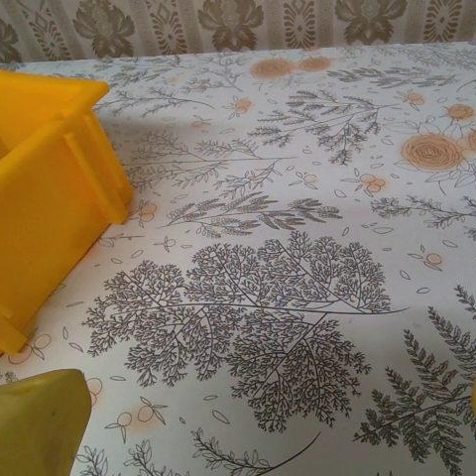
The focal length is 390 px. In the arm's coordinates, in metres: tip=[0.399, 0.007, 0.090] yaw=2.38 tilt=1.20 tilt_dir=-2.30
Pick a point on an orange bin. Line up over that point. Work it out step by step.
Orange bin: pixel (26, 178)
Where the gripper would land: (298, 464)
Gap right in the picture: about -0.112 m
Gap up in the picture: about 0.099 m
Picture right, in the arm's axes = (cos(yaw), sin(yaw)) = (cos(2.38), sin(2.38)) = (-0.724, 0.690)
Picture up, in the arm's axes = (-sin(yaw), cos(yaw)) = (-0.690, -0.724)
Move = gap right * picture right + gap up * picture up = -0.112 * (-0.724, 0.690) + 0.099 * (-0.690, -0.724) = (0.013, -0.149) m
Goal = tip + move = (0.399, 0.007) + (0.013, -0.149) = (0.412, -0.142) m
Distance to move = sqrt(0.013^2 + (-0.149)^2) = 0.150 m
Lined up to begin with (within 0.02 m)? 0.150 >= 0.02, so no
